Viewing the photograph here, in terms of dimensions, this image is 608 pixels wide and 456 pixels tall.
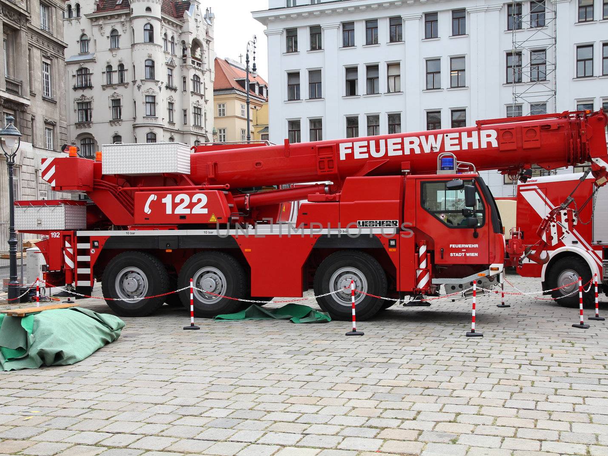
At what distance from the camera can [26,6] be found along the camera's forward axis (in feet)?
132

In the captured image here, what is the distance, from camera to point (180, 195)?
1318cm

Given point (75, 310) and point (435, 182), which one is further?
point (435, 182)

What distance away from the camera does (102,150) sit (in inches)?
531

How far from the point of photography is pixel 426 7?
39.1 m

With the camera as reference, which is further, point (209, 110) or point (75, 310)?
point (209, 110)

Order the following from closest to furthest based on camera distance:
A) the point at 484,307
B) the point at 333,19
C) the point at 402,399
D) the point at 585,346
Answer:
the point at 402,399 → the point at 585,346 → the point at 484,307 → the point at 333,19

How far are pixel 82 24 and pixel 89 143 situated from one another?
11509 mm

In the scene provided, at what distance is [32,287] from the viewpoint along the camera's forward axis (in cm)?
1626

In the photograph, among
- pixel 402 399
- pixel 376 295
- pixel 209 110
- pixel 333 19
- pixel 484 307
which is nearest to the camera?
pixel 402 399

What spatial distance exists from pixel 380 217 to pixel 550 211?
492 cm

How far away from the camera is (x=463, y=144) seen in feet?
40.7

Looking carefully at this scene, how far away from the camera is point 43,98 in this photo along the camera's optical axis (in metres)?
41.5

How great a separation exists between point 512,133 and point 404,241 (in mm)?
2799

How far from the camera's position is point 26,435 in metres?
5.74

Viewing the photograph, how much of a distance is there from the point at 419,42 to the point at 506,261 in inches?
1153

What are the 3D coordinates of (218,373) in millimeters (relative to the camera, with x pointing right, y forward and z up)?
(-1018, 8054, -1723)

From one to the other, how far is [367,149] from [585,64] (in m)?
28.6

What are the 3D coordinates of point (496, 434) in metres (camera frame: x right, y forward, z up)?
(1.57, 5.50, -1.68)

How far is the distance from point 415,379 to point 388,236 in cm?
461

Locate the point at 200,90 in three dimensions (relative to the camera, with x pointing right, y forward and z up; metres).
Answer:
(-10.46, 68.77, 13.93)

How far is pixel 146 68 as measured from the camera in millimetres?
61794

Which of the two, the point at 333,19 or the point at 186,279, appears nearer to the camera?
the point at 186,279
